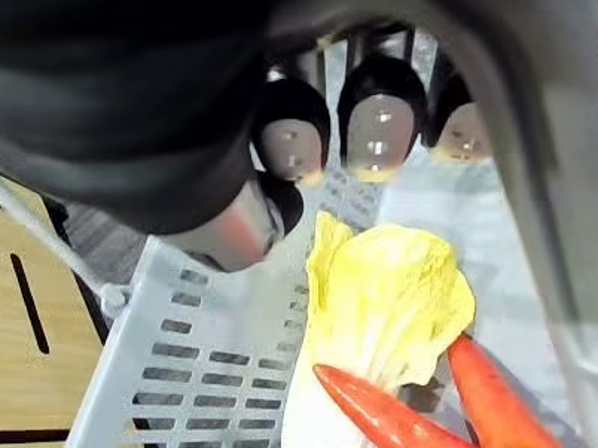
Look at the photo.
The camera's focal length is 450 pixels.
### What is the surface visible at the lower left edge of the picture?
It is a light wooden surface with dark slots.

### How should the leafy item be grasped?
Gently, to avoid crushing it.

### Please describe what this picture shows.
A dark robotic hand with pale fingertips is positioned over a light-coloured slotted basket containing a yellow and white leafy item and pointed orange-red items, with a wooden surface visible to one side.

### Give me the depth of the basket at pixel x=179, y=416. Give it in centimetres.
The basket at pixel x=179, y=416 sits about 27.3 cm away.

